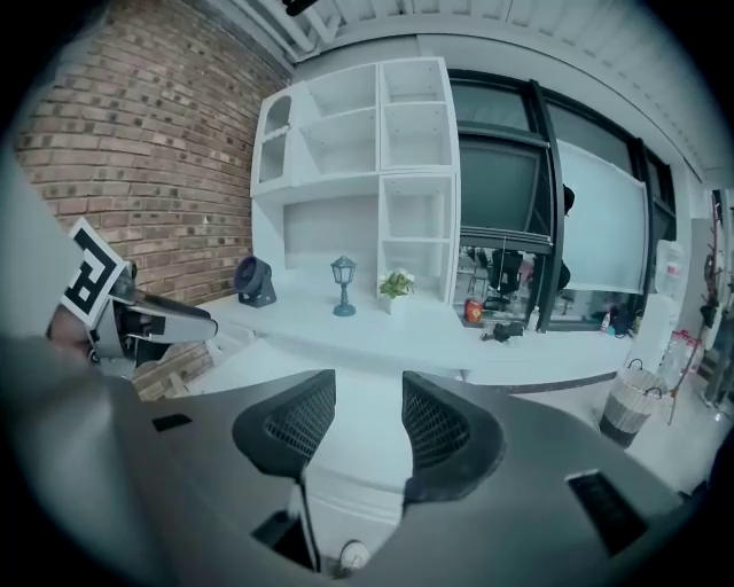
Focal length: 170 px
Measured from the camera, point 396,322 is fifty-one centimetres away.
The depth of point 299,326 is forty-seven centimetres.
For point 390,282 versus point 436,255, closer to the camera is point 390,282.
